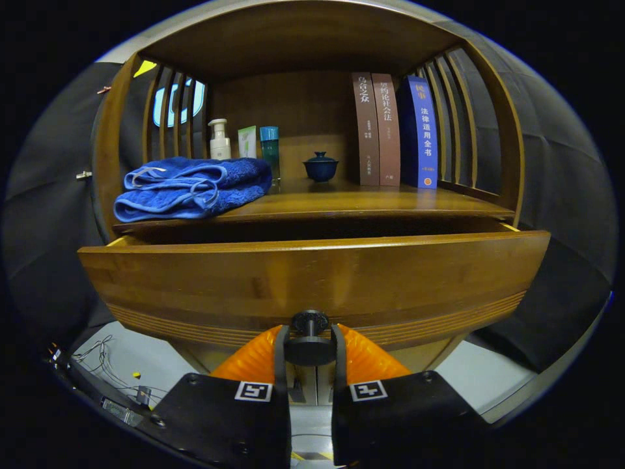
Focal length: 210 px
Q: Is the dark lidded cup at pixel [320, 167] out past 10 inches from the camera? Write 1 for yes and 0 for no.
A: 1
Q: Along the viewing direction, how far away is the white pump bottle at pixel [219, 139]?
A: approx. 14.6 inches
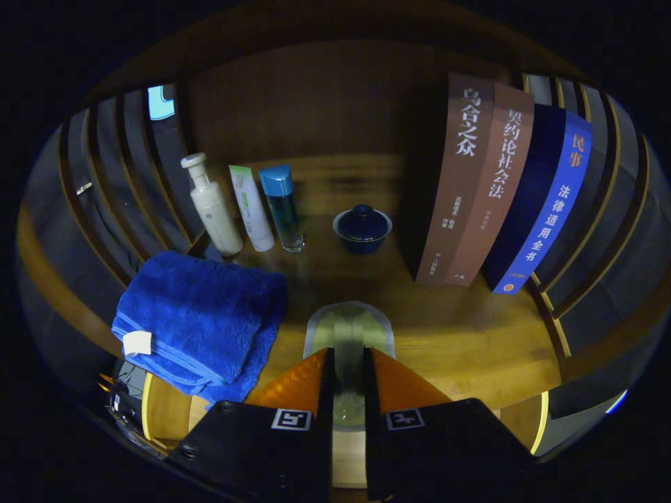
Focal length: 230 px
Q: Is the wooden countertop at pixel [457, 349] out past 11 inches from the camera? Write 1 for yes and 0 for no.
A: 0
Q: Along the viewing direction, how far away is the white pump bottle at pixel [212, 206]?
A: approx. 10.7 inches
